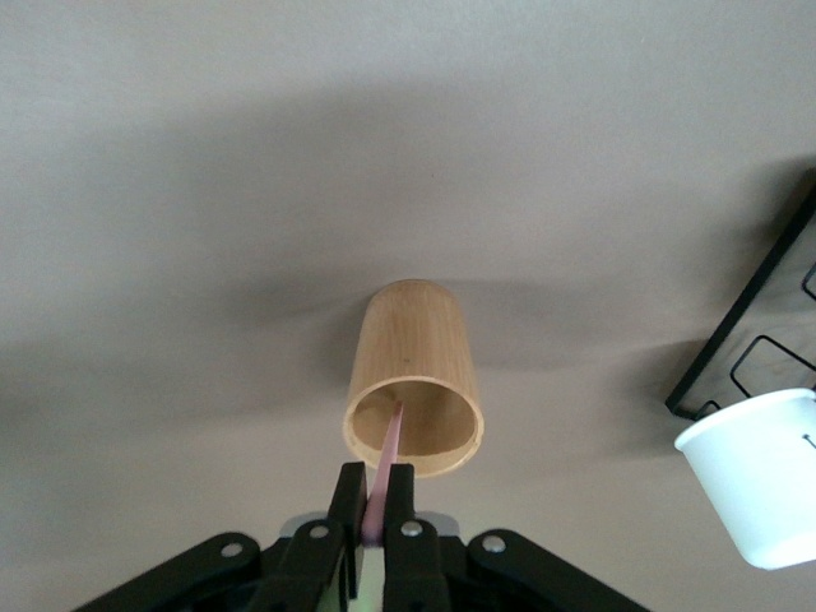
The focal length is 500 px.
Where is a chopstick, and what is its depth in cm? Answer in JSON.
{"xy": [389, 451], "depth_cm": 20.0}
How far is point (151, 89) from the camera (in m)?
0.32
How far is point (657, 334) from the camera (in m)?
0.40
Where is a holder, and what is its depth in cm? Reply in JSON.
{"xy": [415, 370], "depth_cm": 27.4}
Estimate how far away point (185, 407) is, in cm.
44.4
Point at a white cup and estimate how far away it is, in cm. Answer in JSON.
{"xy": [759, 476], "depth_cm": 29.8}
